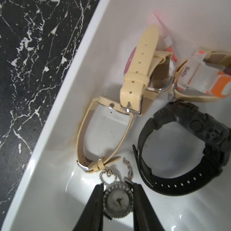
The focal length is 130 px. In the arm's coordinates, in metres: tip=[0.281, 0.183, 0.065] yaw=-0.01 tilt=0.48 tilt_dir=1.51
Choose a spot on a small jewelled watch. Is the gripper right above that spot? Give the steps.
Small jewelled watch: at (117, 202)
Where the gripper would land: (126, 191)
Error right in the image ≈ -0.007 m
Error up in the image ≈ -0.002 m
Image right, in the arm's axes = (cos(yaw), sin(yaw)) = (cos(-0.01), sin(-0.01)) = (1.000, -0.010)
Image up, in the arm's axes = (-sin(yaw), cos(yaw)) = (0.010, 1.000)
Move = error right × image right + error up × image up = -0.007 × (1.000, -0.010) + (-0.002) × (0.010, 1.000) = (-0.007, -0.002) m
New position = tip + move = (0.281, 0.183) + (-0.007, -0.002) = (0.274, 0.181) m
Length of the move = √((-0.007)² + (-0.002)²) = 0.007 m
Lined up (within 0.02 m)? 0.007 < 0.02, so yes
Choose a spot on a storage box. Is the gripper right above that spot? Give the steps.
Storage box: at (59, 127)
Where the gripper would land: (126, 191)
Error right in the image ≈ -0.048 m
Error up in the image ≈ 0.043 m
Image right, in the arm's axes = (cos(yaw), sin(yaw)) = (cos(-0.01), sin(-0.01)) = (1.000, -0.010)
Image up, in the arm's axes = (-sin(yaw), cos(yaw)) = (0.010, 1.000)
Move = error right × image right + error up × image up = -0.048 × (1.000, -0.010) + 0.043 × (0.010, 1.000) = (-0.048, 0.043) m
New position = tip + move = (0.281, 0.183) + (-0.048, 0.043) = (0.233, 0.226) m
Length of the move = √((-0.048)² + 0.043²) = 0.064 m
Lined up (within 0.02 m)? 0.064 ≥ 0.02, so no
